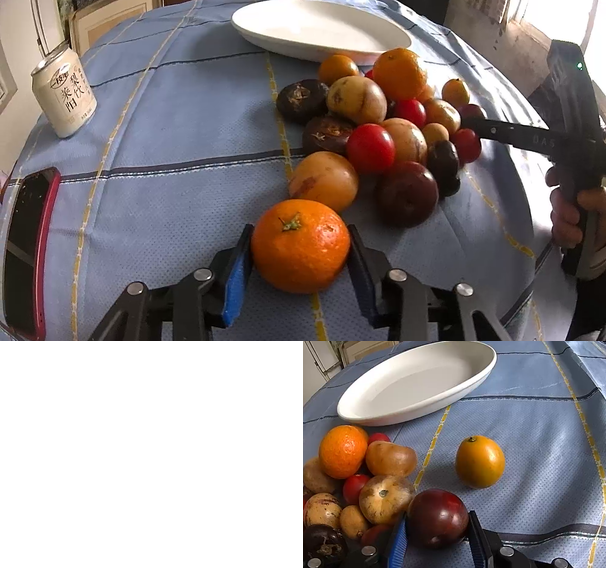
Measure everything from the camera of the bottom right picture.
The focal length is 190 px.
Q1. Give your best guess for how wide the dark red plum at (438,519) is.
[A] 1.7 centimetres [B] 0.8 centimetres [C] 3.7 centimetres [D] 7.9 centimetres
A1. C

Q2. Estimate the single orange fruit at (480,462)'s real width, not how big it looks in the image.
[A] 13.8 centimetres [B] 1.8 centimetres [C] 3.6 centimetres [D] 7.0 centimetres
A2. C

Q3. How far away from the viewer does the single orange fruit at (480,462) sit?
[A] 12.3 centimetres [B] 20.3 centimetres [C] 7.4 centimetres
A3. A

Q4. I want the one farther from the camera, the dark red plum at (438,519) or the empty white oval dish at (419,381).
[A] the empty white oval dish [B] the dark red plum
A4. A

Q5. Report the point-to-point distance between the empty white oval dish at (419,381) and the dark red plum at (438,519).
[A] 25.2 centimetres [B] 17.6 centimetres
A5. A

